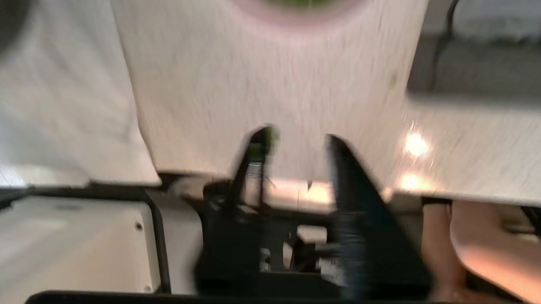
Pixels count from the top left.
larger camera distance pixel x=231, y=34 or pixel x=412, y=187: Pixel x=412, y=187.
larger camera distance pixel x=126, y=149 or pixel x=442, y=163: Pixel x=126, y=149.
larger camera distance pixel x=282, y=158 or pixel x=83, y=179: Pixel x=83, y=179.
